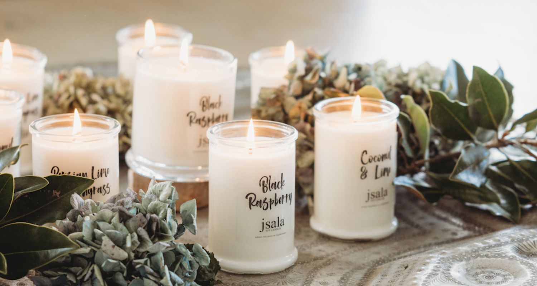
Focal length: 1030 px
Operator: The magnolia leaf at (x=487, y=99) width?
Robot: approximately 3.5 cm
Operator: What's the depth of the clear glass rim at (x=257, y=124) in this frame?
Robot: approximately 86.2 cm
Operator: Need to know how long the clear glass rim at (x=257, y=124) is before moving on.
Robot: approximately 7.4 cm
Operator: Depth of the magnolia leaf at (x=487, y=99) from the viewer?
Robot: approximately 90.8 cm
